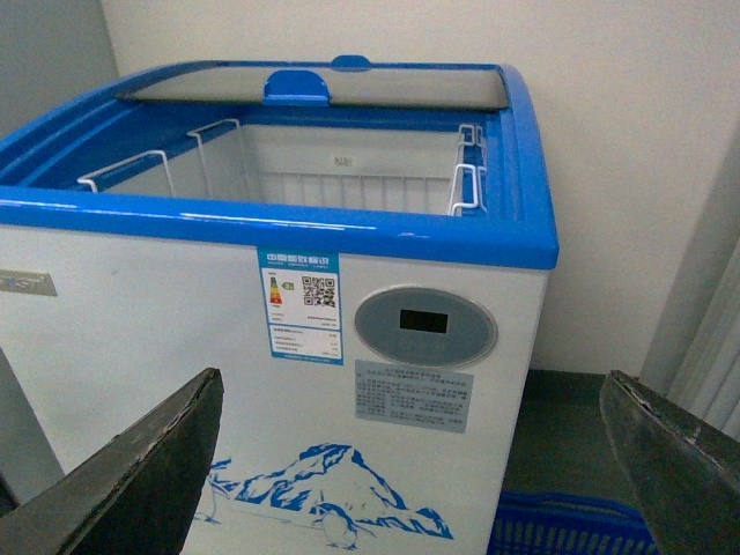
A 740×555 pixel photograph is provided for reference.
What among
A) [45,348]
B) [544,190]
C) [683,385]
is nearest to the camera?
[544,190]

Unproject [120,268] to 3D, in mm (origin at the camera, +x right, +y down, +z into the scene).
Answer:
(-223, -13, 409)

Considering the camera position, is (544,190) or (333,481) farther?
(333,481)

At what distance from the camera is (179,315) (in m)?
0.424

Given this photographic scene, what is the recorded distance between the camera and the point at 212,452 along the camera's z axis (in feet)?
0.313

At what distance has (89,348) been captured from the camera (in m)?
0.472

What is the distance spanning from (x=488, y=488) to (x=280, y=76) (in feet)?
1.738

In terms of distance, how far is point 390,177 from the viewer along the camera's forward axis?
0.884 m

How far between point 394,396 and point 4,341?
42.7 cm

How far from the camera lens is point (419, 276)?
0.350m

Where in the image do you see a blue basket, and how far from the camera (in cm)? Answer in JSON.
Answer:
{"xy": [565, 531], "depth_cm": 73.2}

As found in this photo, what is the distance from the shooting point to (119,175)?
1.901ft

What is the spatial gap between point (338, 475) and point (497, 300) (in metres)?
0.276

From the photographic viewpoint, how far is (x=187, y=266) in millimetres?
392

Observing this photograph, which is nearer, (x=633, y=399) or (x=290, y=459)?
(x=633, y=399)

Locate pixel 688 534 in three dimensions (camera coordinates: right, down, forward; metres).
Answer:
(0.053, 0.042, 0.077)

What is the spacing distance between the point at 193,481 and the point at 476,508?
1.486 feet

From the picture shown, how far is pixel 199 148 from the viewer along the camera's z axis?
728 millimetres
